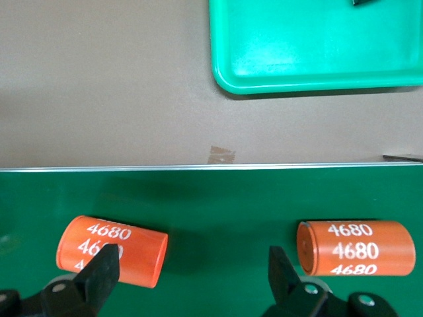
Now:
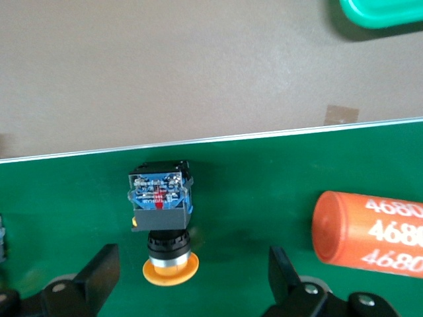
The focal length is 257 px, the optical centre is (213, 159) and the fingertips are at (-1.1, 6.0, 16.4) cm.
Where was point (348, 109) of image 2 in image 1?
[227, 150]
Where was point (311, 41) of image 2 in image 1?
[199, 96]
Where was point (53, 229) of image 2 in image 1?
out of view
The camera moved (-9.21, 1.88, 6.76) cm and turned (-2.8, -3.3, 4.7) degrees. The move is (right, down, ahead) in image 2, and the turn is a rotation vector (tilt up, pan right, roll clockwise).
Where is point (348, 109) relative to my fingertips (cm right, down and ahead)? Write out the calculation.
Match in image 1: (227, 150)
Lens distortion: small
Corrected for the turn = (227, 150) rotated by (2.8, 3.3, -4.7) degrees = (241, 136)
Disparity in x = 241 − 348 = -107 px
Pixels from centre = 241 − 213 = 28 px
Depth = (focal length × move right − pixels from centre × move ahead) ÷ disparity = (257 × (-9.21) − 28 × 6.76) ÷ (-107) = (-2366.97 − 189.28) ÷ (-107) = -2556.25 ÷ (-107) = 23.9 cm
Right of the camera ≈ 12.7 cm
Down from the camera ≈ -4.7 cm
From the fingertips = (right, down, depth) − fingertips = (12.7, -4.7, 23.9) − (-1.1, 6.0, 16.4) = (13.8, -10.7, 7.5) cm
Between the fingers? no
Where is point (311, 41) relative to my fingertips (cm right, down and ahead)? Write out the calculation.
Match in image 1: (199, 96)
Lens distortion: small
Corrected for the turn = (199, 96) rotated by (2.8, 3.3, -4.7) degrees = (208, 83)
Disparity in x = 208 − 311 = -103 px
Pixels from centre = 208 − 213 = -5 px
Depth = (focal length × move right − pixels from centre × move ahead) ÷ disparity = (257 × (-9.21) − (-5) × 6.76) ÷ (-103) = (-2366.97 − (-33.8)) ÷ (-103) = -2333.17 ÷ (-103) = 22.7 cm
Right of the camera ≈ 8.8 cm
Down from the camera ≈ -10.6 cm
From the fingertips = (right, down, depth) − fingertips = (8.8, -10.6, 22.7) − (-1.1, 6.0, 16.4) = (9.9, -16.6, 6.3) cm
Between the fingers? no
